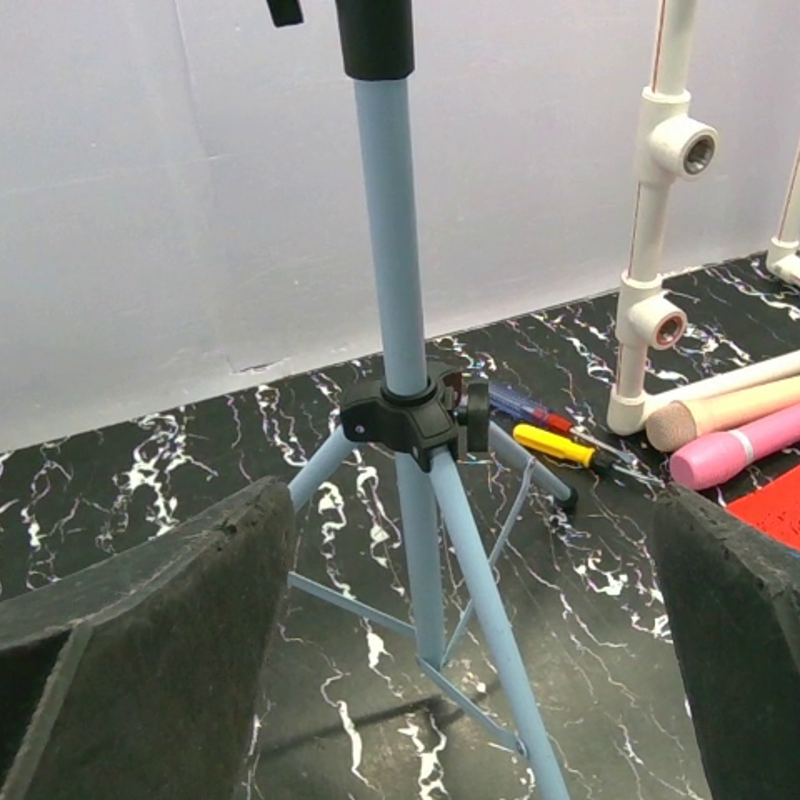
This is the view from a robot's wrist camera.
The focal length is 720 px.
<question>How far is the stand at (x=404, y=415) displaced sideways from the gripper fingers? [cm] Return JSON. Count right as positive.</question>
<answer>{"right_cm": -3.3}</answer>
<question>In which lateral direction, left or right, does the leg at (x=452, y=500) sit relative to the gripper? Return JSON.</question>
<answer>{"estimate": "left"}</answer>
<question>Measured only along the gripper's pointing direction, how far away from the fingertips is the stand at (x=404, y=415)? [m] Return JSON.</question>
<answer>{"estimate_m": 0.124}</answer>
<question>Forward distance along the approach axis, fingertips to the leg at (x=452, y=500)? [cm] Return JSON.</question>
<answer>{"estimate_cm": 9.8}</answer>
